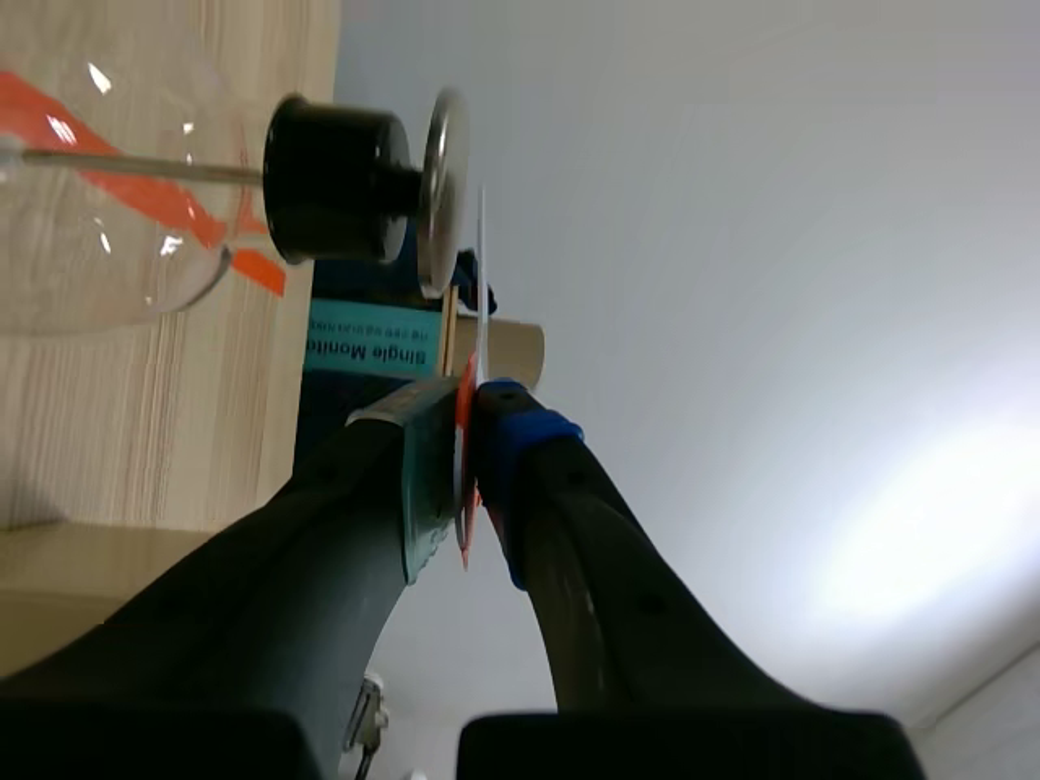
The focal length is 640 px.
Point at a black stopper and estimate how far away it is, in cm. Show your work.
Position in the image: (342, 182)
Endpoints: (342, 108), (342, 257)
Apparent size = 257 - 108 = 149 px
Actual size ≈ 3.4 cm
Depth = focal length × actual size / apparent size = 640 × 3.4 / 149 = 14.6 cm
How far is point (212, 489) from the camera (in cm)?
39.9
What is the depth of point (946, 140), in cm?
89.2
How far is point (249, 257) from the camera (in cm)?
42.2
